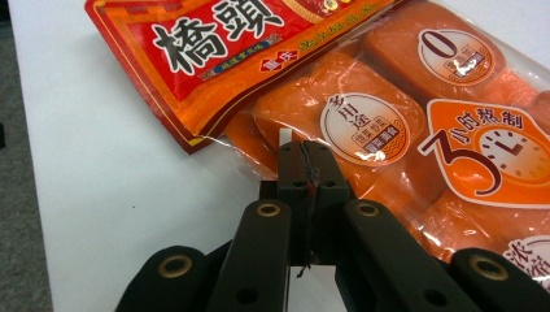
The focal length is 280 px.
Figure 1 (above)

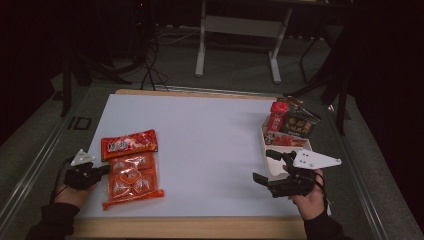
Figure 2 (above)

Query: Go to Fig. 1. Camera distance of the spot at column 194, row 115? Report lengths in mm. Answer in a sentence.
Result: It's 121 millimeters away.
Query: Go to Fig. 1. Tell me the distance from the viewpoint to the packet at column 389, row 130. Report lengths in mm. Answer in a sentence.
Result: It's about 110 millimeters away.
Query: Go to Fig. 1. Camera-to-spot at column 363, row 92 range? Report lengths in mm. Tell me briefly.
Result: About 120 millimeters.
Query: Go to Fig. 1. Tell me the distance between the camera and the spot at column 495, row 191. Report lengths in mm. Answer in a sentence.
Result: The depth is 99 millimeters.
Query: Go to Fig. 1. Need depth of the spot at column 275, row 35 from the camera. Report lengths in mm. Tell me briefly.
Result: Roughly 145 millimeters from the viewpoint.
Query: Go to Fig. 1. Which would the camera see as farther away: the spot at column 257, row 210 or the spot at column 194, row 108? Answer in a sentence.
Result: The farther one is the spot at column 194, row 108.
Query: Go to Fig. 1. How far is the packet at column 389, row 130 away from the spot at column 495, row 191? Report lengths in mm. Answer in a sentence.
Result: It comes to 42 millimeters.
